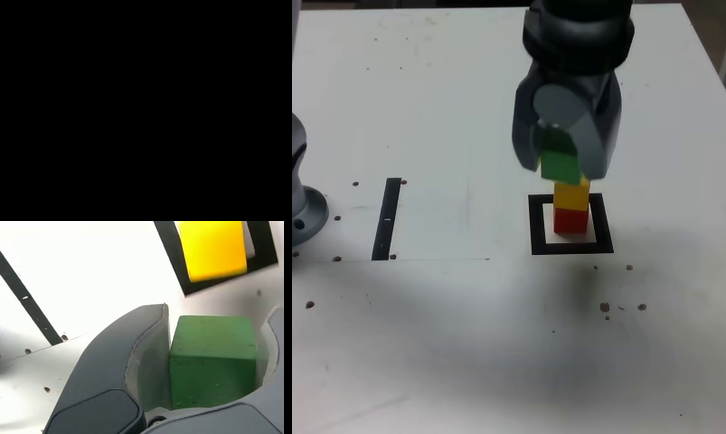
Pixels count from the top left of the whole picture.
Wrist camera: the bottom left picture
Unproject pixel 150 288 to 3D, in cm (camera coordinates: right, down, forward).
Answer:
(0.9, -4.2, 27.9)

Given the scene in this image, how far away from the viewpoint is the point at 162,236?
0.821ft

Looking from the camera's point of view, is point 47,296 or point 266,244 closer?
point 266,244

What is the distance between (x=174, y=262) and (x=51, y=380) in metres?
0.25

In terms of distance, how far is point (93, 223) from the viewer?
261mm

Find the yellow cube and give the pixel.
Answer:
[213,243]

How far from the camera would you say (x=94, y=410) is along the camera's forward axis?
7.1 centimetres

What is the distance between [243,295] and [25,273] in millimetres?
243

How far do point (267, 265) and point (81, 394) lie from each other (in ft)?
0.75

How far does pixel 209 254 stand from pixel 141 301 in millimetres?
128

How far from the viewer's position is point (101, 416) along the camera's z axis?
0.226ft

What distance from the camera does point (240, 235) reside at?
161 mm

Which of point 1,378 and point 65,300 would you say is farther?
point 1,378

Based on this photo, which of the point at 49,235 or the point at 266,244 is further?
the point at 49,235

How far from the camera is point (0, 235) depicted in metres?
0.29

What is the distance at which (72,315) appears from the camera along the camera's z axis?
31.9 centimetres

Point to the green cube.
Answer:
[212, 358]

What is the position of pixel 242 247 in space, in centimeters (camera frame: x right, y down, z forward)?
(6.6, -5.2, 16.4)

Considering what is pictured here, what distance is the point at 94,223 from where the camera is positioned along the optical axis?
260mm
